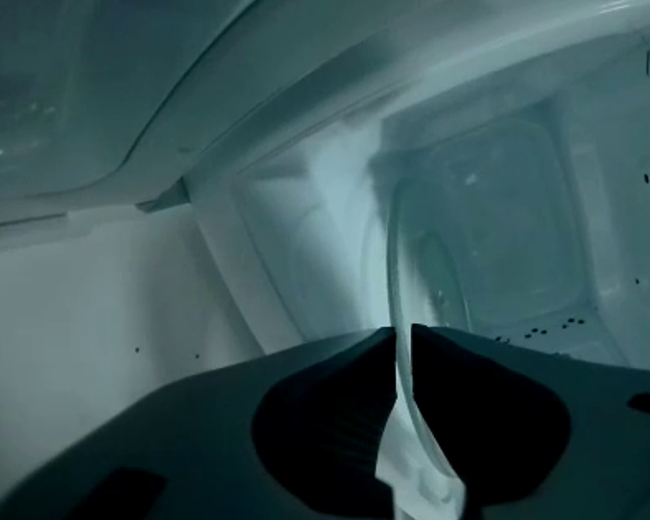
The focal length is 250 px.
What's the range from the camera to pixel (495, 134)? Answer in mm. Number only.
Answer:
195
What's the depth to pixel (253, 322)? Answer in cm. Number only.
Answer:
11.8
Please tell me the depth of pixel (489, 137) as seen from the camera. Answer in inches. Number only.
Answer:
7.9
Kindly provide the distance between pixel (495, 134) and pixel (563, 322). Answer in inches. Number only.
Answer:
10.1
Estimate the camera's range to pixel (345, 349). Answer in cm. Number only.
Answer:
9.1
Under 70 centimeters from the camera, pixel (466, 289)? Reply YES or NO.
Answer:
YES.
